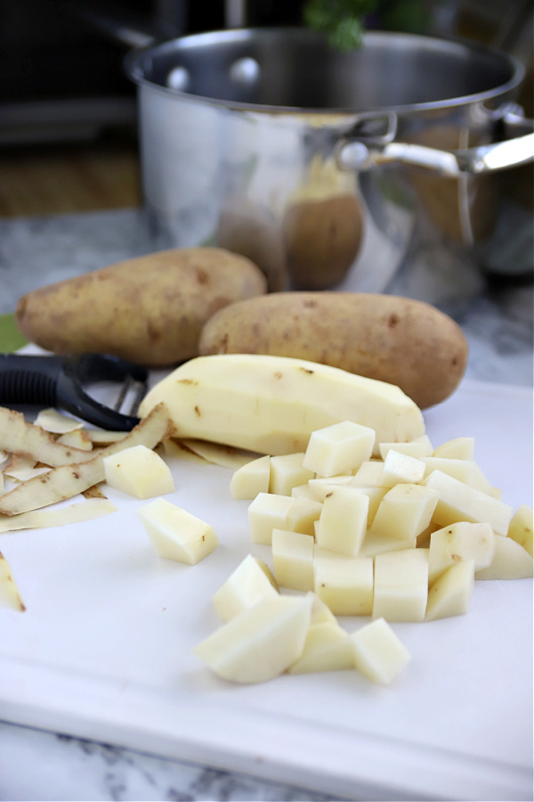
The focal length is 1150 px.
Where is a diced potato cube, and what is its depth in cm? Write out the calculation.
Position in the image: (259, 640)
Edges: (210, 667), (311, 611)
Size in the image = √((311 - 210)² + (667 - 611)²) = 115 px
True size ≈ 4.1 cm
Distance = focal length · true size / size in the image = 1150 · 4.1 / 115 = 41.0 cm
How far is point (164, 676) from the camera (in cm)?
41.2
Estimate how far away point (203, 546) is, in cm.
45.8
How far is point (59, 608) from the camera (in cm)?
43.8
